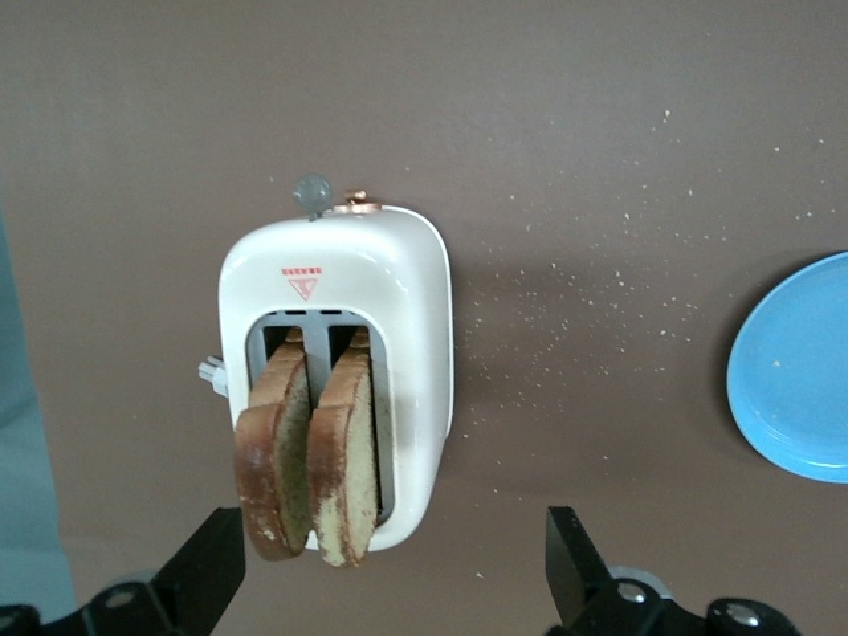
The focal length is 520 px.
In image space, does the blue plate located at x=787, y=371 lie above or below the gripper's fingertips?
The blue plate located at x=787, y=371 appears above the gripper's fingertips in the photo.
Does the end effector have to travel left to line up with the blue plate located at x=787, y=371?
No
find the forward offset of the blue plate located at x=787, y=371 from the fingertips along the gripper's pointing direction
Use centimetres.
26.5 cm along the approach axis.
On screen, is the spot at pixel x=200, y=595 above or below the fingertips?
The spot at pixel x=200, y=595 appears below the fingertips in the image.
